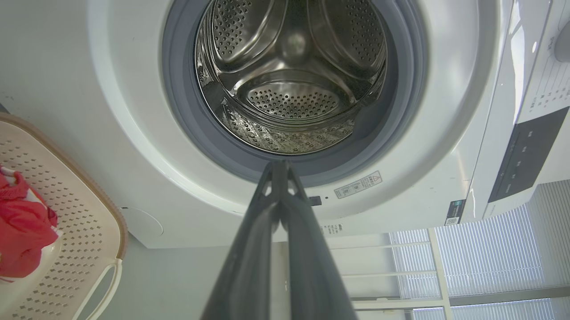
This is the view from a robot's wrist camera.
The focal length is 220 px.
[request] Would pixel (x=210, y=221) be farther from the viewpoint than pixel (x=167, y=287)?
(A) Yes
(B) No
[reply] (B)
[request] Depth-wise, which is further back, pixel (x=104, y=165) or pixel (x=150, y=101)?
(A) pixel (x=104, y=165)
(B) pixel (x=150, y=101)
[reply] (A)
[request] Pixel (x=108, y=27) — depth?
(A) 26cm
(B) 12cm
[reply] (A)
[request] Is pixel (x=72, y=224) in excess of 20cm from the lens?
(A) No
(B) Yes
[reply] (B)
[request] Is pixel (x=146, y=184) more distant from the camera than 90cm?
(A) No
(B) Yes
[reply] (A)
[request] Pixel (x=108, y=27) and pixel (x=146, y=184): distance?
(A) 41cm
(B) 65cm
(C) 26cm
[reply] (C)
[request] how far is pixel (x=72, y=224) from pixel (x=150, y=101) in real life
(A) 10cm
(B) 28cm
(C) 17cm
(D) 48cm
[reply] (B)
